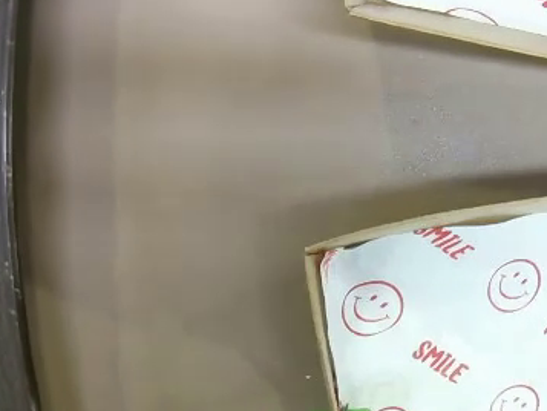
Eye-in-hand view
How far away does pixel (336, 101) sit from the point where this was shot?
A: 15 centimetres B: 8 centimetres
A: 15 centimetres
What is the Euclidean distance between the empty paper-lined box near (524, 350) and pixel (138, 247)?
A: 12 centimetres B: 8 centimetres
A: 12 centimetres
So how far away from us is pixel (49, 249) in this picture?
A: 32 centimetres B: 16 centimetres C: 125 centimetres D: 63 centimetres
B: 16 centimetres
